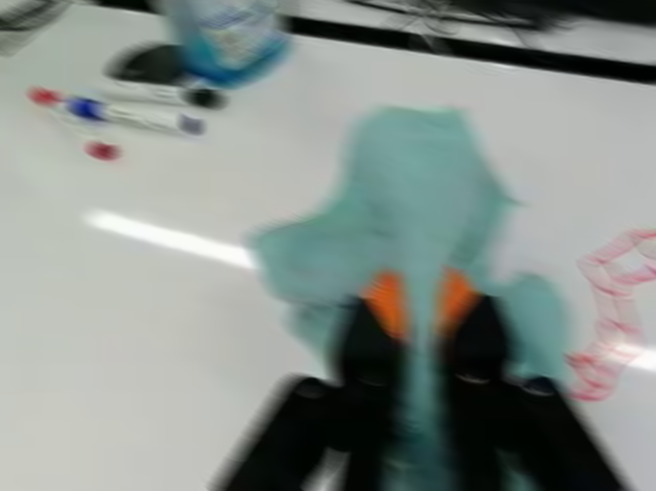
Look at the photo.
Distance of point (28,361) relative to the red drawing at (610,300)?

Taking depth into account, the red drawing at (610,300) and point (28,361) are 38.9 cm apart.

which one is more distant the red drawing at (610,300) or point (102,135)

Measured from the camera, the farther of the red drawing at (610,300) and point (102,135) is point (102,135).

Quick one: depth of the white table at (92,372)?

From the viewpoint of this photo, the white table at (92,372) is 30.2 cm away.

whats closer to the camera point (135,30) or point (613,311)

From the camera's viewpoint, the closer of point (135,30) and point (613,311) is point (613,311).

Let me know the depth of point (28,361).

Looking through the camera, point (28,361) is about 31.5 cm away.

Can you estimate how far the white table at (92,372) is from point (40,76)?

A straight line from point (40,76) to the white table at (92,372) would be 36.3 cm long.

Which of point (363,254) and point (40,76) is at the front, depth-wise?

Between point (363,254) and point (40,76), the one more in the foreground is point (363,254).

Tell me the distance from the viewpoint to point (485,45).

Measured from the camera, point (485,45) is 42.0 cm away.

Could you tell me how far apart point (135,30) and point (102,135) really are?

A string stretched from point (135,30) to point (102,135) would measure 18.3 cm.

